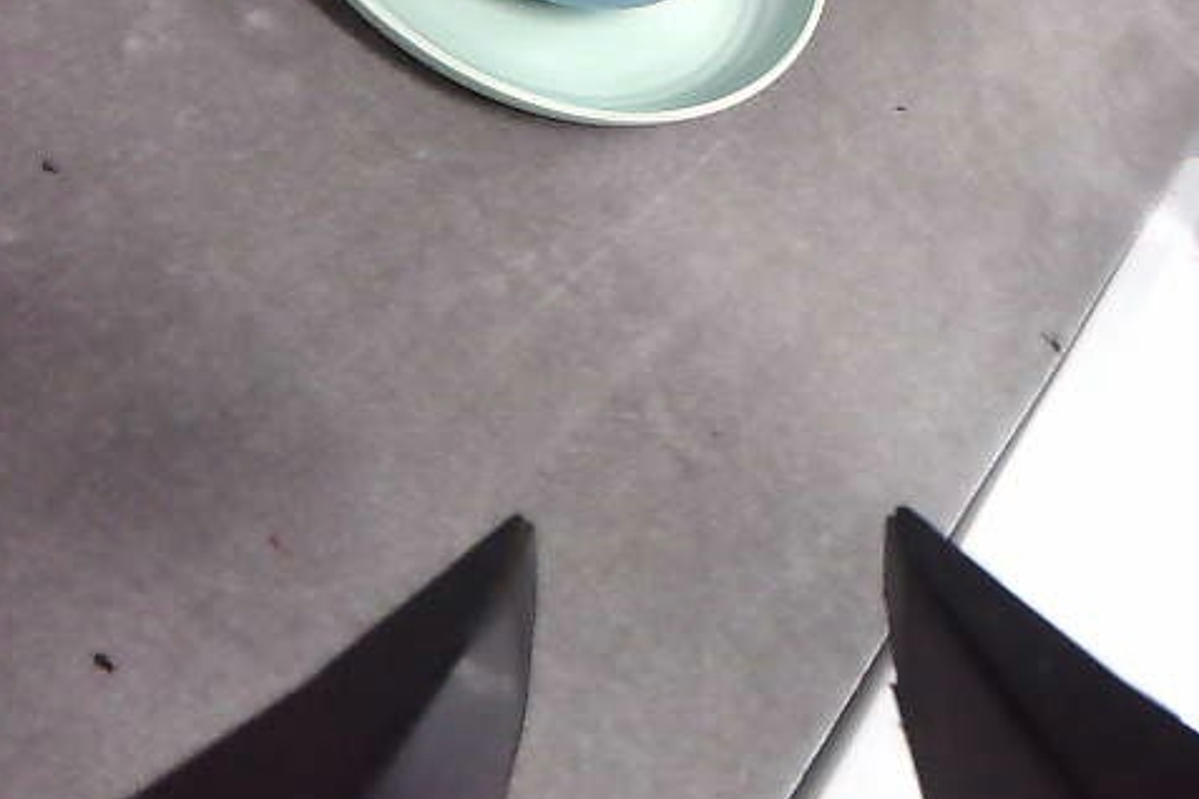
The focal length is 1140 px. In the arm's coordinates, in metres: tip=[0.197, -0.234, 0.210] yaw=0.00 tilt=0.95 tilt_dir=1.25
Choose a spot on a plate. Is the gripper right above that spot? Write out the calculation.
Plate: at (644, 61)
Spot straight below the gripper: (402, 759)
Gap right in the image ≈ 0.049 m
Gap up in the image ≈ 0.219 m
Image right, in the arm's axes = (cos(yaw), sin(yaw)) = (cos(0.00), sin(0.00)) = (1.000, 0.000)
Image up, in the arm's axes = (-sin(yaw), cos(yaw)) = (0.000, 1.000)
Move = gap right × image right + gap up × image up = 0.049 × (1.000, 0.000) + 0.219 × (0.000, 1.000) = (0.049, 0.219) m
Target = tip + move = (0.197, -0.234) + (0.049, 0.219) = (0.246, -0.015) m
Length of the move = √(0.049² + 0.219²) = 0.224 m
Lined up (within 0.02 m)? 0.224 ≥ 0.02, so no
